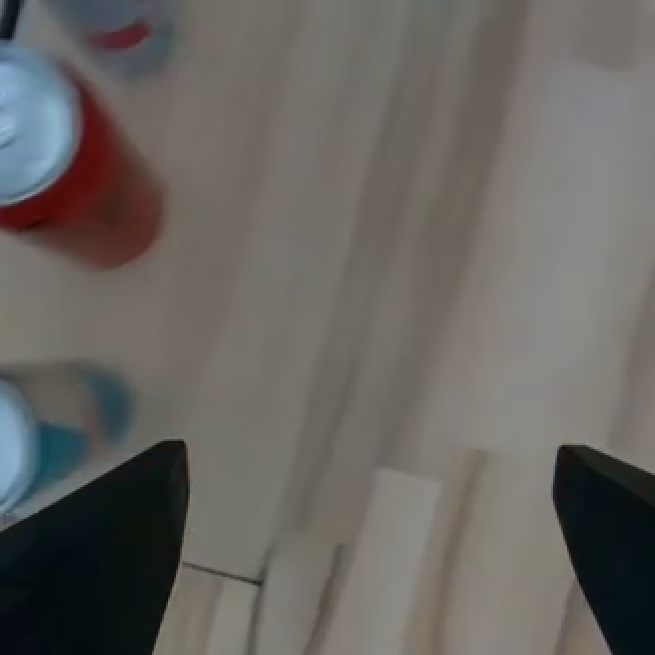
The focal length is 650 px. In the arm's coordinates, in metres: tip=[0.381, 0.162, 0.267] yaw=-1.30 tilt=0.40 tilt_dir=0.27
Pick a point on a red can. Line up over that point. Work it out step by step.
Red can: pixel (19, 141)
Where the gripper would land: (350, 424)
Offset right in the picture ≈ -0.113 m
Offset up in the picture ≈ 0.101 m
Picture right, in the arm's axes = (cos(yaw), sin(yaw)) = (cos(-1.30), sin(-1.30)) = (0.267, -0.964)
Picture up, in the arm's axes = (-sin(yaw), cos(yaw)) = (0.964, 0.267)
Move = offset right · picture right + offset up · picture up = -0.113 · (0.267, -0.964) + 0.101 · (0.964, 0.267) = (0.067, 0.136) m
Goal = tip + move = (0.381, 0.162) + (0.067, 0.136) = (0.448, 0.298) m
Distance to move = √(0.067² + 0.136²) = 0.152 m
Lined up before moving (within 0.02 m)? 0.152 ≥ 0.02, so no
